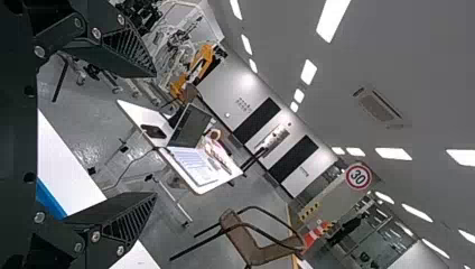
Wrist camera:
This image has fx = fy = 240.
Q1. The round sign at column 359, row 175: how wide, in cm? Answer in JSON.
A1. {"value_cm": 44.7}

